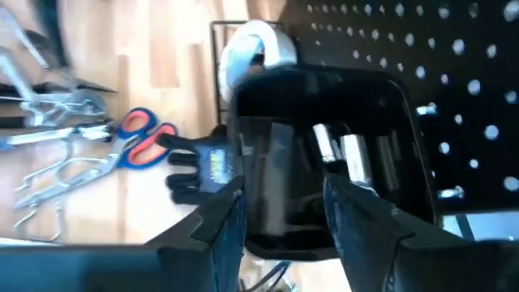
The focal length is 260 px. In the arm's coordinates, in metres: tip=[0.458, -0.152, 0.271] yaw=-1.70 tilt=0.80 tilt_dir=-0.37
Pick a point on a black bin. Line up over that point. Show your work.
Black bin: pixel (325, 162)
Going straight down, the gripper lands at: (217, 235)
Offset right in the image: about 0.045 m
Offset up in the image: about 0.032 m
Image right, in the arm's axes = (cos(yaw), sin(yaw)) = (cos(-1.70), sin(-1.70)) = (-0.129, -0.992)
Image up, in the arm's axes = (-sin(yaw), cos(yaw)) = (0.992, -0.129)
Move = offset right * image right + offset up * image up = 0.045 * (-0.129, -0.992) + 0.032 * (0.992, -0.129) = (0.026, -0.049) m
Target = tip + move = (0.458, -0.152) + (0.026, -0.049) = (0.484, -0.201) m
Length of the move = sqrt(0.026^2 + (-0.049)^2) = 0.055 m
Lined up to begin with (within 0.02 m)? 0.055 >= 0.02, so no
